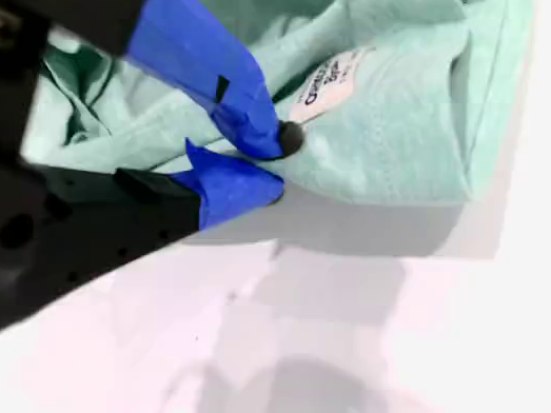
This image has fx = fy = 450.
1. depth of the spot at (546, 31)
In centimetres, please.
12.6 centimeters.
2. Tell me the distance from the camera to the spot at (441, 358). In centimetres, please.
11.4 centimeters.
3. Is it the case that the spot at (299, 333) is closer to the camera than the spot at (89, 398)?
Yes.
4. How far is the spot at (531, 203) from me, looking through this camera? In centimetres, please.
11.3 centimeters.
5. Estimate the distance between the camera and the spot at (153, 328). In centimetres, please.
17.0 centimeters.
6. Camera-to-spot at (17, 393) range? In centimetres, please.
19.8 centimeters.
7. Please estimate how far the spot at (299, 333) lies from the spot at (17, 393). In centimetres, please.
13.1 centimeters.
